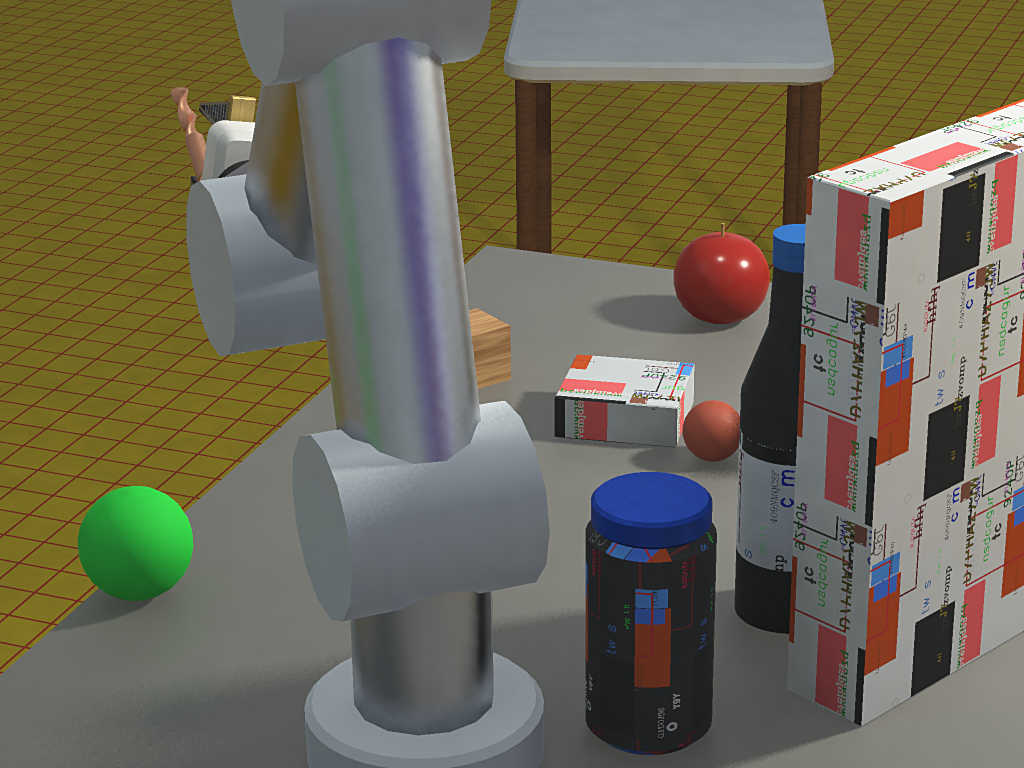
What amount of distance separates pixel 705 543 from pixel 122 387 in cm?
228.4

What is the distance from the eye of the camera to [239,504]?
155.5cm

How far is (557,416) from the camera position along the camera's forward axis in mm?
1634

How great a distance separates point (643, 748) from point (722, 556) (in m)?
0.23

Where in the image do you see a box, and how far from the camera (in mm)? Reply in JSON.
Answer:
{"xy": [624, 400], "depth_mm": 1623}

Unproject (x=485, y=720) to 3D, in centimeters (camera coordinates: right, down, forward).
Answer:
(-1.3, 17.1, 125.0)

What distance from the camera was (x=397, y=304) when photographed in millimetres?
1172

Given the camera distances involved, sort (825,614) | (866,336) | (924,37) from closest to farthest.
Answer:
(866,336) < (825,614) < (924,37)

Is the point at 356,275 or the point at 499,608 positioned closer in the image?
the point at 356,275

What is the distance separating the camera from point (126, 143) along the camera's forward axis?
4426 millimetres

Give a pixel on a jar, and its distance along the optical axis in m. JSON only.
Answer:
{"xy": [650, 613], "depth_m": 1.242}

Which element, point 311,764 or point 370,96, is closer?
point 370,96

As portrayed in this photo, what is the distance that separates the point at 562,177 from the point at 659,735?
300.7 centimetres

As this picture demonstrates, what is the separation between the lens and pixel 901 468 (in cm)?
126.0

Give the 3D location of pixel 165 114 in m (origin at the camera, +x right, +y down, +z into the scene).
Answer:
(-0.645, -0.502, 4.580)

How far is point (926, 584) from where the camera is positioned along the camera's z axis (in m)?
1.31

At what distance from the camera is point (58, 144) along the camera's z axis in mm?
4425

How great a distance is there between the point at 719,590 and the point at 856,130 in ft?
10.17

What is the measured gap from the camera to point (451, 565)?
1.19 m
